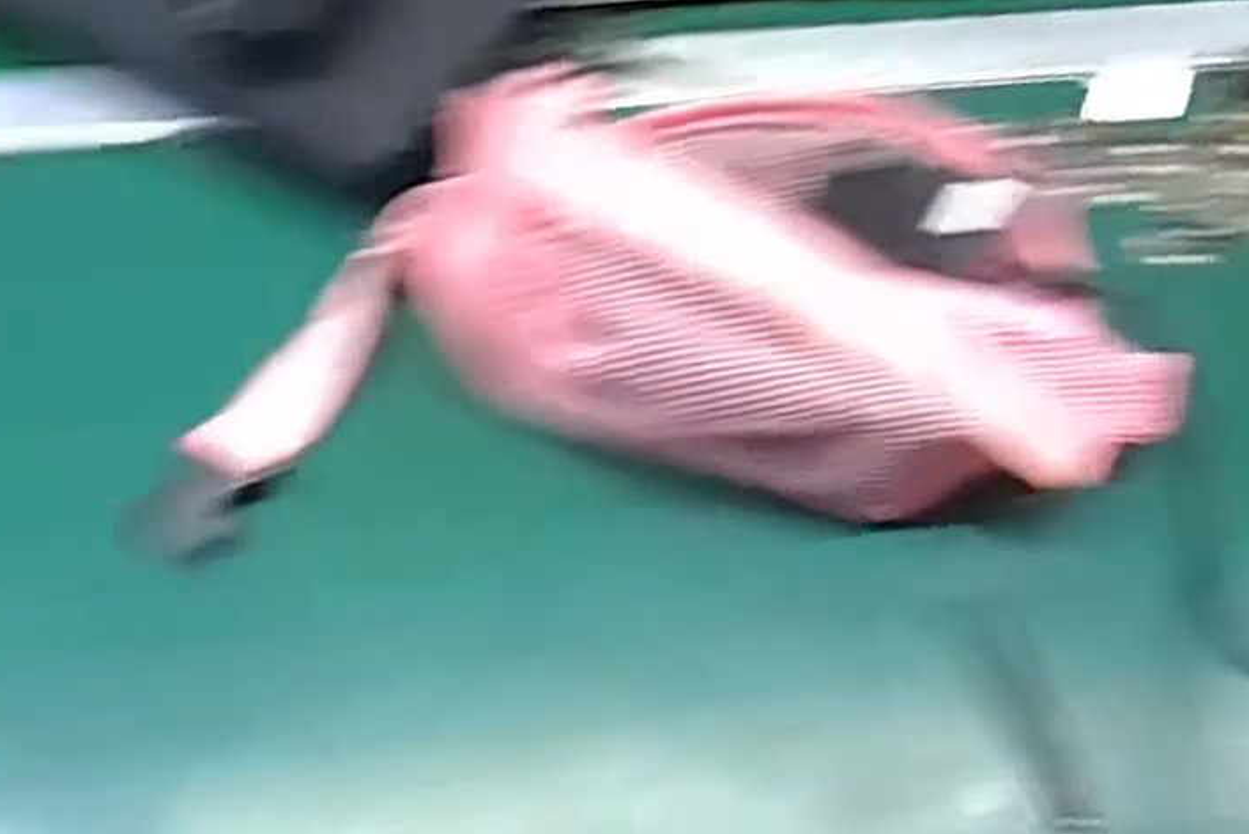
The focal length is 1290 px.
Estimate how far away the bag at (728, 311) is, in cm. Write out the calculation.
Edge pixels: (179, 438), (1189, 377)
Actual size ~ 37.9 cm
Size in the image = sqrt((1189 - 179)**2 + (438 - 377)**2) = 1012 px
Distance = focal length * actual size / size in the image = 1290 * 37.9 / 1012 = 48.3 cm
